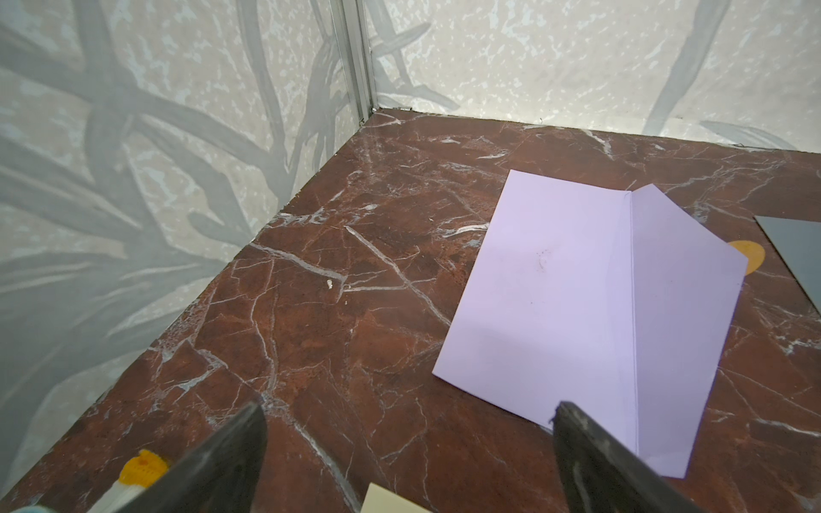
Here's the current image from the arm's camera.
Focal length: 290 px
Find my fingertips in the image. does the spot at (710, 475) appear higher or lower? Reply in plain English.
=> In the image, the spot at (710, 475) appears lower than the fingertips.
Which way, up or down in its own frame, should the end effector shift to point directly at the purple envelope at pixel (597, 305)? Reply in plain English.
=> In the gripper's own frame, pointing straight at the purple envelope at pixel (597, 305) requires the gripper to move down.
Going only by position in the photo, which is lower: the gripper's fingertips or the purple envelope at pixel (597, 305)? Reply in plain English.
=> In the photo, the gripper's fingertips appear lower than the purple envelope at pixel (597, 305).
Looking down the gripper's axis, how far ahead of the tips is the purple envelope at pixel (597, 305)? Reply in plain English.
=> The forward offset of the purple envelope at pixel (597, 305) from the gripper's fingertips along the gripper's pointing direction is 9.7 cm.
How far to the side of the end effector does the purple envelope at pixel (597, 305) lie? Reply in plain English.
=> Laterally, the purple envelope at pixel (597, 305) lies away from the gripper tips by 12.8 cm right.
